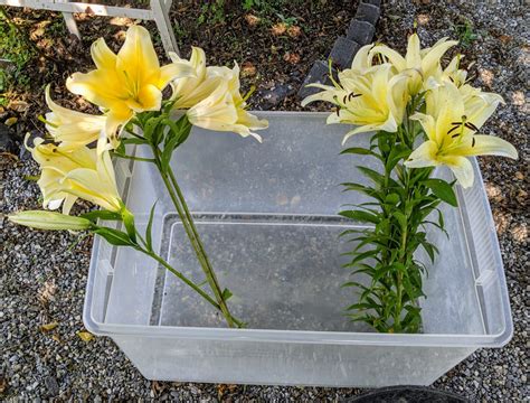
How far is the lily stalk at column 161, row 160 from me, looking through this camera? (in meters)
1.10 m
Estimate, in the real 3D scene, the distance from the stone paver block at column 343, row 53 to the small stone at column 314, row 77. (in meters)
0.08 m
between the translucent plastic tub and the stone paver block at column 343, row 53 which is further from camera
the stone paver block
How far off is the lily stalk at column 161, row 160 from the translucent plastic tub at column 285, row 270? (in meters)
0.42 m
